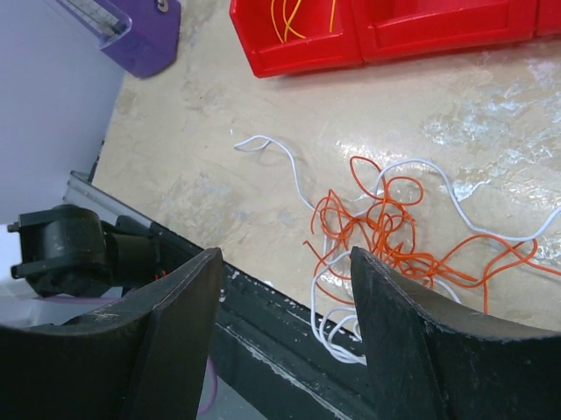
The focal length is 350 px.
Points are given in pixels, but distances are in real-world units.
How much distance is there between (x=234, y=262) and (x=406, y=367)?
313 millimetres

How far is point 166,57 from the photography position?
1.592 feet

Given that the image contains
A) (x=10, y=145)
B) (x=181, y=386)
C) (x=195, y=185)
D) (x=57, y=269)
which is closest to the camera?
(x=181, y=386)

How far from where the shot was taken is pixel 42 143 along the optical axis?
0.56 meters

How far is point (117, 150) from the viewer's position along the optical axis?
54.9cm

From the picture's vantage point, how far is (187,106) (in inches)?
18.26

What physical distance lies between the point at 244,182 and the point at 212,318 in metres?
0.27

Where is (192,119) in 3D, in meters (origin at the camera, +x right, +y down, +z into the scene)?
(-0.125, -0.127, 0.454)

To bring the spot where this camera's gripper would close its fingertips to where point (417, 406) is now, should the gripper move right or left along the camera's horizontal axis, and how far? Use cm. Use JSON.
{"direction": "right", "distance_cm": 3.0}

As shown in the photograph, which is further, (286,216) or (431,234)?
(286,216)

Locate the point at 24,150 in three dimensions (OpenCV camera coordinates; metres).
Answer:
(-0.423, -0.103, 0.546)

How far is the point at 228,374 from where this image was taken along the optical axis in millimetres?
355

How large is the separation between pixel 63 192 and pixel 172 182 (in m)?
0.29

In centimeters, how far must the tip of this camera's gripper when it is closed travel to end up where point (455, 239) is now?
17.1

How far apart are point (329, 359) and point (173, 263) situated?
0.23 meters

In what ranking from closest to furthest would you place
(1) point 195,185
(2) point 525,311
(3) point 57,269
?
(2) point 525,311 < (3) point 57,269 < (1) point 195,185

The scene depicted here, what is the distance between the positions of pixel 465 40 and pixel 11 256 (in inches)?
16.40

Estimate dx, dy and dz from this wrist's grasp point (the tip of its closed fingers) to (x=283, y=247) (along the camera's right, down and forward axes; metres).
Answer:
(-0.003, 0.014, 0.197)

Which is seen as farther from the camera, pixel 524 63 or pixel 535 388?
pixel 524 63

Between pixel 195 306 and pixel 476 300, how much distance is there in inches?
8.63

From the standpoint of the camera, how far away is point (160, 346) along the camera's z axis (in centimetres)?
7.9

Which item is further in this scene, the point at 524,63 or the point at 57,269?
the point at 57,269

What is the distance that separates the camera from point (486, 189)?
9.99 inches

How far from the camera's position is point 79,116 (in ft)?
1.94

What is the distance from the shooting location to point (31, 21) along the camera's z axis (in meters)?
0.50

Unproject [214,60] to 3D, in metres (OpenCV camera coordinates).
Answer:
(-0.095, -0.201, 0.446)

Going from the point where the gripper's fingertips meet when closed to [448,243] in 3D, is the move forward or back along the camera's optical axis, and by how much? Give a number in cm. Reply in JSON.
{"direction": "forward", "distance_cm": 11.4}
